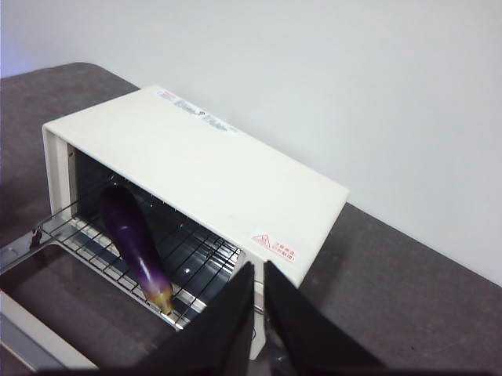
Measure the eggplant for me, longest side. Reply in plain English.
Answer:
Measured along its longest side, the eggplant is about 190 mm.
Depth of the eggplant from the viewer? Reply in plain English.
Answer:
The camera sees the eggplant at a depth of 440 mm.
